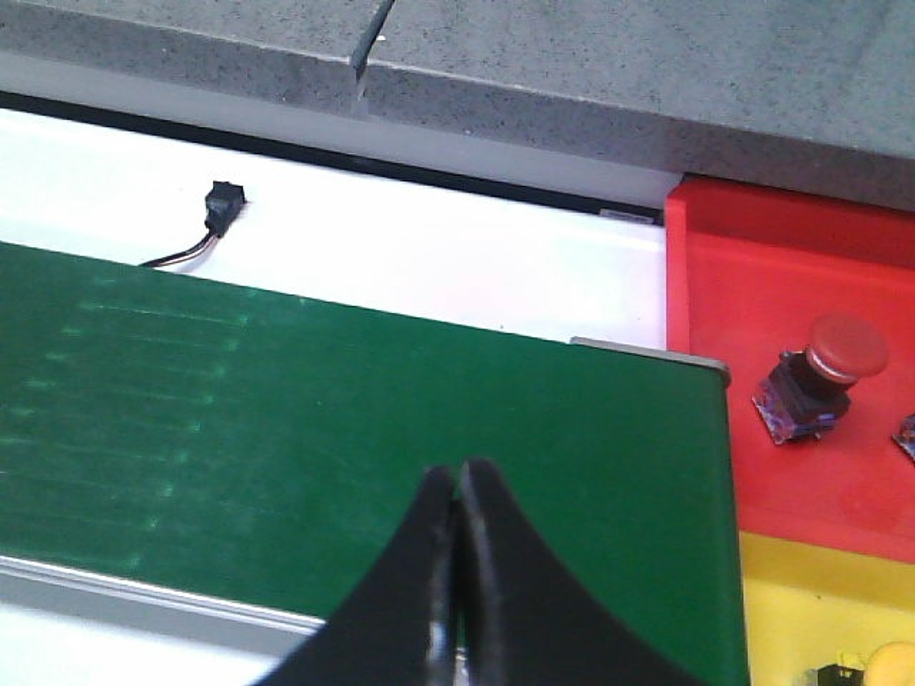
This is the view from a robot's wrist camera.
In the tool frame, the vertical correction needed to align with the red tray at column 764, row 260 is 57 mm down.
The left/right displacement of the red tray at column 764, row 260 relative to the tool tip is 213 mm to the right.
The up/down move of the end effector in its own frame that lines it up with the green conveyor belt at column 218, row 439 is 81 mm down.
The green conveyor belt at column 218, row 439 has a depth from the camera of 303 mm.
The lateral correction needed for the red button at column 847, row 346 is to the right.
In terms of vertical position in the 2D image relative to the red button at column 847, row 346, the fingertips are further down.
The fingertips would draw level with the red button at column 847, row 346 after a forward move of 220 mm.
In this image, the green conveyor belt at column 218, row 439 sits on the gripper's left.
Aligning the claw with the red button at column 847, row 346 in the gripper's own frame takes 192 mm to the right and 60 mm down.
